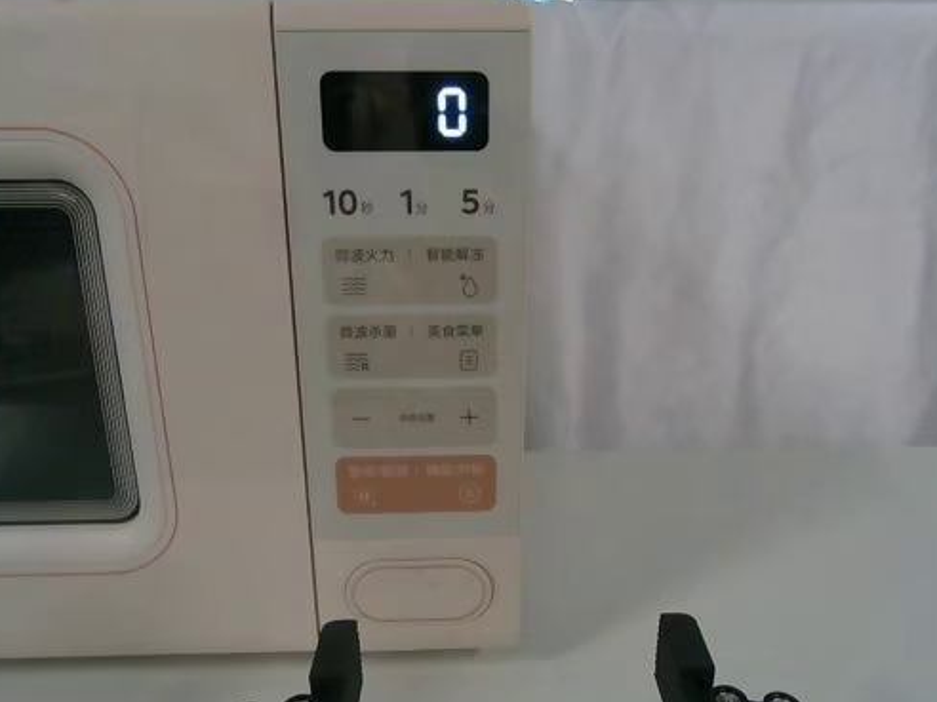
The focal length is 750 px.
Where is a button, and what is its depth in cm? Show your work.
Position in the image: (418, 590)
Edges: (345, 593), (492, 588)
Span in pixels = sqrt((492 - 345)^2 + (593 - 588)^2) = 147 px
Real span: about 5.7 cm
Depth = focal length * real span / span in pixels = 750 * 5.7 / 147 = 29.1 cm
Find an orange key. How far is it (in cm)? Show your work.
Position in the image: (418, 486)
Edges: (338, 484), (496, 484)
Span in pixels = 496 - 338 = 158 px
Real span: about 5.8 cm
Depth = focal length * real span / span in pixels = 750 * 5.8 / 158 = 27.5 cm
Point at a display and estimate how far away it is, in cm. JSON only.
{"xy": [402, 113], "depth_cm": 23.5}
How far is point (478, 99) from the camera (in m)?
0.24
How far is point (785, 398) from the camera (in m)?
0.61
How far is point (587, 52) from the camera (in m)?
0.52
